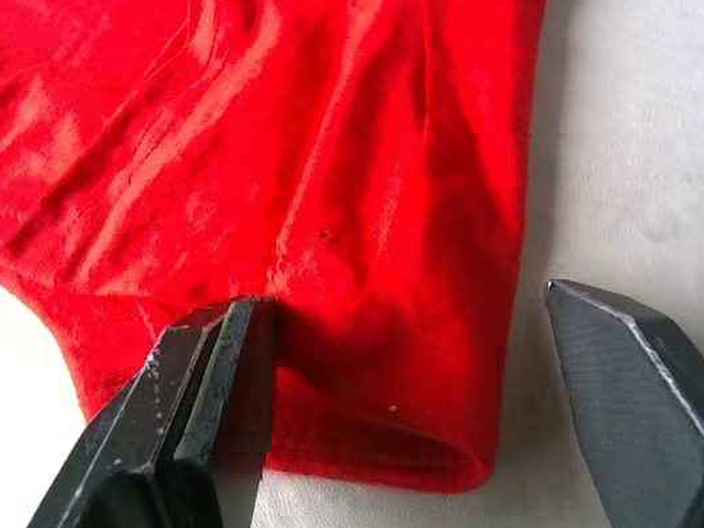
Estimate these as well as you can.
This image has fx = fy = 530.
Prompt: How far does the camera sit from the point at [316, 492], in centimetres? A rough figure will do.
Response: Somewhere near 10 centimetres.

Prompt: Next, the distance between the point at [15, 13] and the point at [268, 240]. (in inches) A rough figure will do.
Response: The distance is about 5 inches.

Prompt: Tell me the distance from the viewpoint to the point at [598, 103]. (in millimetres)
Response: The depth is 120 millimetres.

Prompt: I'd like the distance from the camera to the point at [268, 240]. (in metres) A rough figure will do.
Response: Roughly 0.11 metres from the viewpoint.

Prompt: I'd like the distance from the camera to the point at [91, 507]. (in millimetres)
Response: 53 millimetres from the camera.

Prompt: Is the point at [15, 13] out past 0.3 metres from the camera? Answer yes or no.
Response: no

